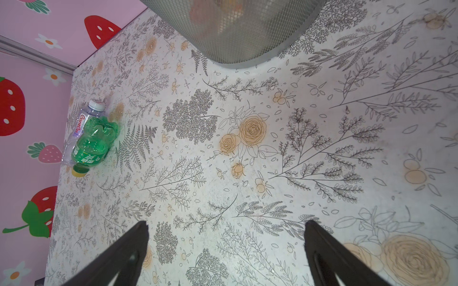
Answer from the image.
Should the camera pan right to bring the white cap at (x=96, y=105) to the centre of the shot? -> no
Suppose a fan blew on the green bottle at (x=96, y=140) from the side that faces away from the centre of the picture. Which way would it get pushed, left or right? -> right
